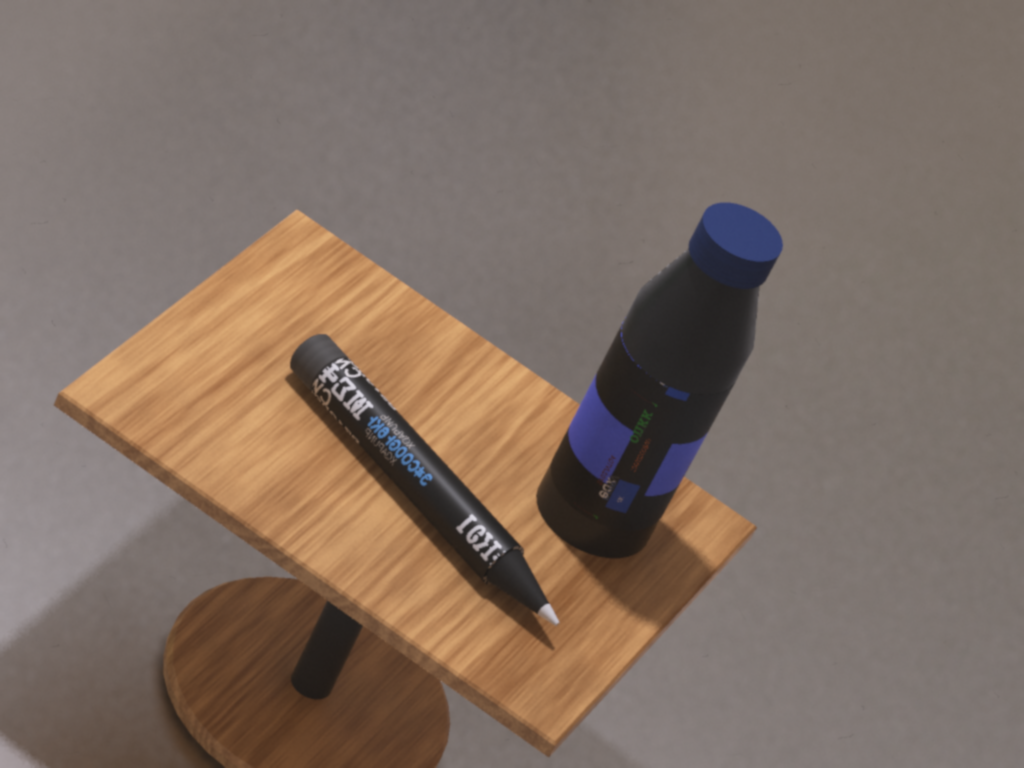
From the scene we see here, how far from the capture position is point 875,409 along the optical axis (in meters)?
1.77

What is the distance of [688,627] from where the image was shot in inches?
63.72

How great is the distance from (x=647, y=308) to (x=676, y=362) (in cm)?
2.2

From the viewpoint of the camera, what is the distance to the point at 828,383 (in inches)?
69.92

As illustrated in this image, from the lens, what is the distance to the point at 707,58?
1935 mm

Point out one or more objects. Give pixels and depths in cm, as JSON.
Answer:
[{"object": "bottle", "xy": [660, 387], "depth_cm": 137.4}]

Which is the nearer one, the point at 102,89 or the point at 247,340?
the point at 247,340

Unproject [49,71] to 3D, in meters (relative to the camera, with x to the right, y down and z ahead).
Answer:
(-0.204, -0.138, 1.735)

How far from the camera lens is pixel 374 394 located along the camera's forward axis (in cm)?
141.7

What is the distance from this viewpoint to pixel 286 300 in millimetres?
1467

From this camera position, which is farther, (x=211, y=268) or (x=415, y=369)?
(x=211, y=268)

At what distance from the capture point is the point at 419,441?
140.7 cm

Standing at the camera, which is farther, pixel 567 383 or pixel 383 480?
pixel 567 383

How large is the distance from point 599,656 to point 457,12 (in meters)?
0.57

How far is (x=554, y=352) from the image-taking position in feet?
5.64

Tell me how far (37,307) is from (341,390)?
0.24m

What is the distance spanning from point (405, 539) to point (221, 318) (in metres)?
0.12

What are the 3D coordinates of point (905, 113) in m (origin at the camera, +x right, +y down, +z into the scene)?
(0.197, -0.135, 1.964)
